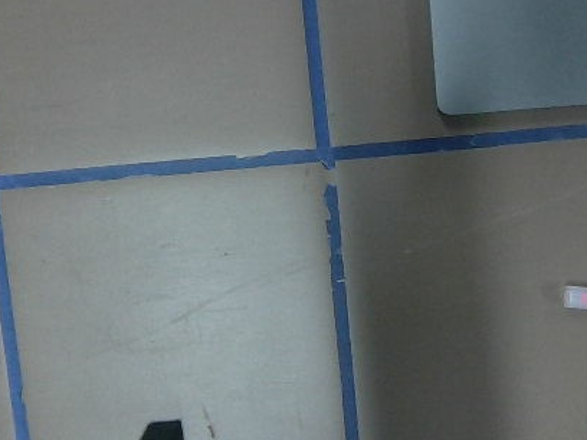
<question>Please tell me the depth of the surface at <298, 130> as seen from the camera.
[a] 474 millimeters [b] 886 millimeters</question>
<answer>[a]</answer>
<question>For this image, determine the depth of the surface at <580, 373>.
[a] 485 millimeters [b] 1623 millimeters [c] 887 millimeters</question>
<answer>[a]</answer>
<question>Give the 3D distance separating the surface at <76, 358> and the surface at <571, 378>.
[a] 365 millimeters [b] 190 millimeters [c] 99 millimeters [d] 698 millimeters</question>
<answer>[a]</answer>
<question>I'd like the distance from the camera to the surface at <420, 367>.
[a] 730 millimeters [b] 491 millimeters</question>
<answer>[b]</answer>
